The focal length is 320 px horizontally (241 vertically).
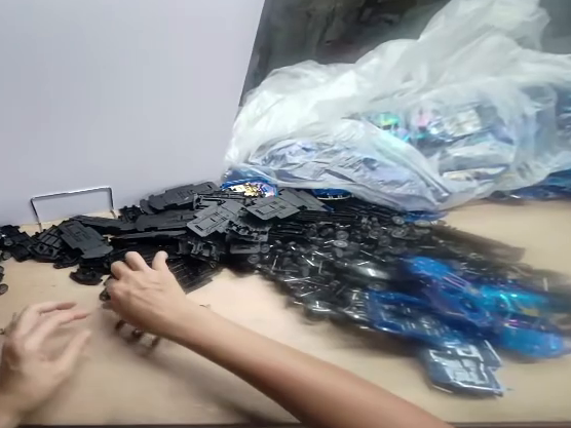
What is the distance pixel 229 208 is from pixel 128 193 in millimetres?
189

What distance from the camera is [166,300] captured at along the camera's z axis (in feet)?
1.023

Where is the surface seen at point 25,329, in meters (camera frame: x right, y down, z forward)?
(-0.221, 0.138, 0.219)

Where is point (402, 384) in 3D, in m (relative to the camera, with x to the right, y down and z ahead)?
(0.129, 0.256, 0.430)

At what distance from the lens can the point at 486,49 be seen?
99.2cm

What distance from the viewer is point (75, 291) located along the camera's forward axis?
37.9 cm

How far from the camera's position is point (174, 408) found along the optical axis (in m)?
0.287

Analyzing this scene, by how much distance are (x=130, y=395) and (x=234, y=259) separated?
29.2 cm

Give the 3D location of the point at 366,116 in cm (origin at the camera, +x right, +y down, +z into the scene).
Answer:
(12.8, -24.3, 85.5)

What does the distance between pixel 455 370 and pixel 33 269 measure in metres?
0.565

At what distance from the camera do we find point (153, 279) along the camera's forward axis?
1.062 ft

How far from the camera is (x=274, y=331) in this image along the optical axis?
441mm

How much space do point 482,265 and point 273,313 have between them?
1.087 feet

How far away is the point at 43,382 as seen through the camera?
0.199 metres

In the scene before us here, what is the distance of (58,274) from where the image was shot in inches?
15.80

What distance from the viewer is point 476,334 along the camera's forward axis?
19.79 inches
